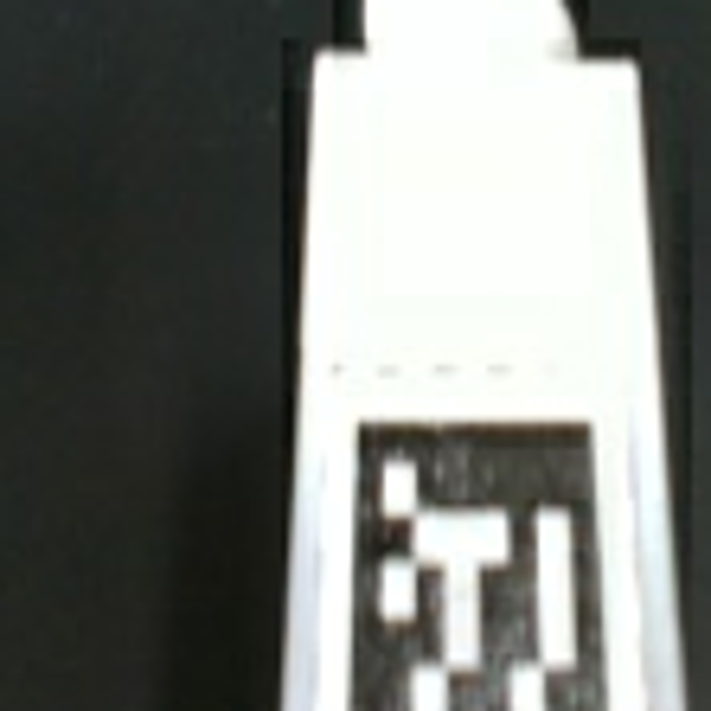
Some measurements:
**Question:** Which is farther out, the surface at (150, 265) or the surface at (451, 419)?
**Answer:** The surface at (150, 265)

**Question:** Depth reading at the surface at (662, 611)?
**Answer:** Roughly 7.5 cm

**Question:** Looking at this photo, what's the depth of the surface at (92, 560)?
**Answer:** Roughly 11.3 cm

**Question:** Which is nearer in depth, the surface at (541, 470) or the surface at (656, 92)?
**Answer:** The surface at (541, 470)

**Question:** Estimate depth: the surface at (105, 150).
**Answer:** Roughly 13.1 cm

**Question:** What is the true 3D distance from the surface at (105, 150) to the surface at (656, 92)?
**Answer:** Roughly 7.0 cm

